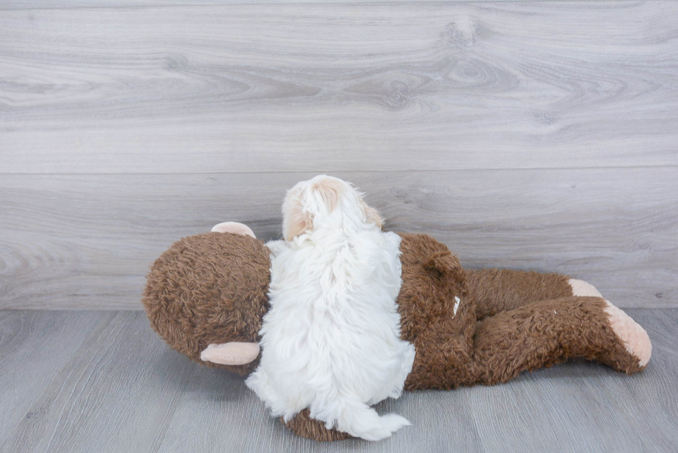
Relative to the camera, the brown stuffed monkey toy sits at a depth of 76.9 cm.
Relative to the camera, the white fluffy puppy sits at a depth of 72.0 cm.
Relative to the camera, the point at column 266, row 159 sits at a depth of 89.6 cm.
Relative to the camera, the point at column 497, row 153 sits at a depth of 89.1 cm.
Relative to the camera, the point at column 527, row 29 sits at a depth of 85.0 cm.
